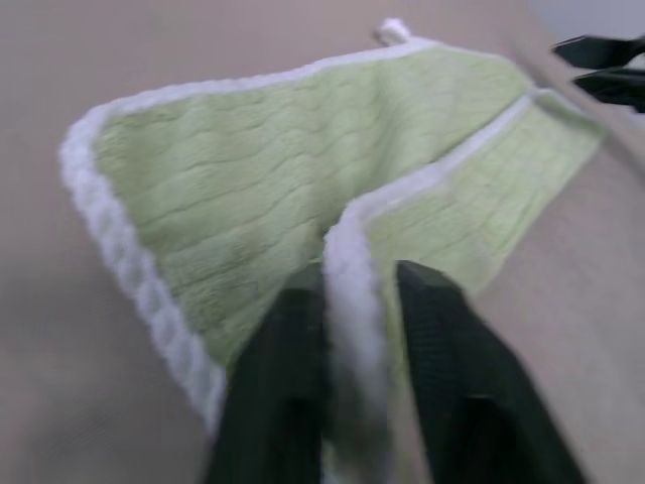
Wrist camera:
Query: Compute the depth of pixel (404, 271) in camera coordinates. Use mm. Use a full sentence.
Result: In this image, the depth of pixel (404, 271) is roughly 87 millimeters.
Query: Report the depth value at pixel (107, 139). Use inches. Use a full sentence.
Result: The estimated depth of pixel (107, 139) from the camera is 4.0 inches.
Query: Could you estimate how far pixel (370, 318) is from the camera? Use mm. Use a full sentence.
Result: From the viewpoint of this photo, pixel (370, 318) is 85 millimeters away.
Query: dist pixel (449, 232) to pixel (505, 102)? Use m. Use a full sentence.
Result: In the real scene, pixel (449, 232) and pixel (505, 102) are separated by 0.145 meters, point to point.
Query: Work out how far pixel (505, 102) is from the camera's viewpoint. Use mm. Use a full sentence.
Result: The camera sees pixel (505, 102) at a depth of 243 millimeters.
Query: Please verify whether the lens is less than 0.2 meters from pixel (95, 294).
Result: Yes.
